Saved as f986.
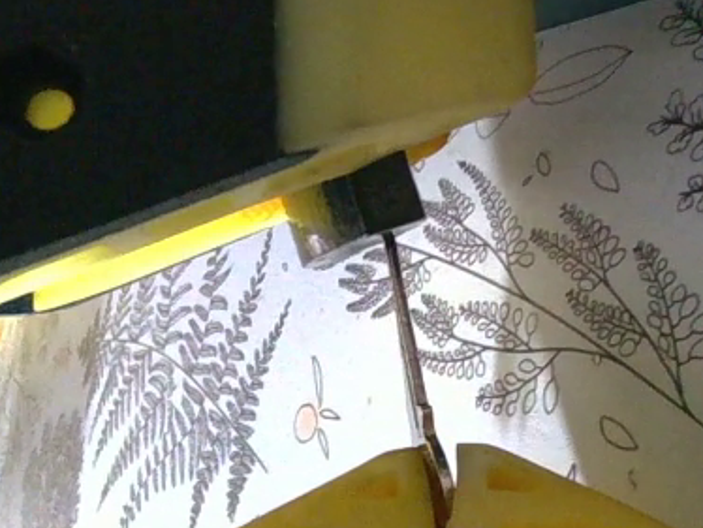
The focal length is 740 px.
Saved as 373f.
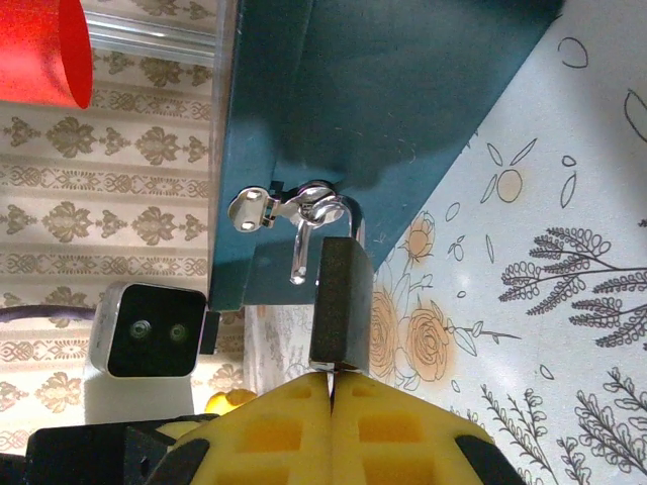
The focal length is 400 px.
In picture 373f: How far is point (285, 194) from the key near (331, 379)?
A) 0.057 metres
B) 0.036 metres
A
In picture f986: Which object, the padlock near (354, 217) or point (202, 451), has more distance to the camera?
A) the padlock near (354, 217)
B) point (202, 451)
B
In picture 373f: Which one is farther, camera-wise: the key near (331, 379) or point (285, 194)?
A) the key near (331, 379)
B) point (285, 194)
B
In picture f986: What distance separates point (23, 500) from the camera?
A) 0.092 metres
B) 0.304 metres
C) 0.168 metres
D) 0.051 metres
B
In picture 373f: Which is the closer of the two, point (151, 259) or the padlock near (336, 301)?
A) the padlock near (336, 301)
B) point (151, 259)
A
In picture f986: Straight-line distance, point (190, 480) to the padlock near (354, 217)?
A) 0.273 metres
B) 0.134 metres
B
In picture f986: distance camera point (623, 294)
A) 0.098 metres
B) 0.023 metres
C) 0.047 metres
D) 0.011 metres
A
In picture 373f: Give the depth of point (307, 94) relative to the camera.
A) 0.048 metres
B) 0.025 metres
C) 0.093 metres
C
